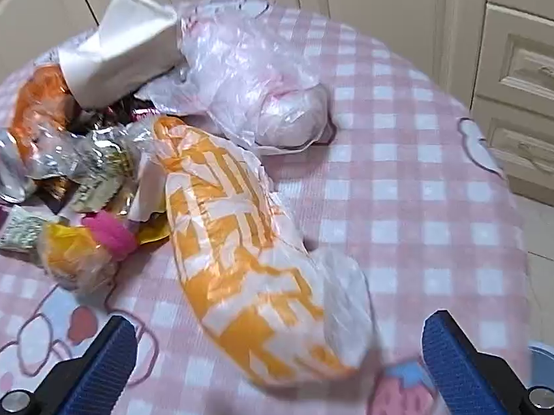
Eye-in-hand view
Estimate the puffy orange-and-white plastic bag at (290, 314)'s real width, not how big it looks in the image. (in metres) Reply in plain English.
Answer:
The puffy orange-and-white plastic bag at (290, 314) measures 0.053 m across.
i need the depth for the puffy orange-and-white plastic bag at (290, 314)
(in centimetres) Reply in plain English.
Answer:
The distance from the camera to the puffy orange-and-white plastic bag at (290, 314) is 12.5 cm.
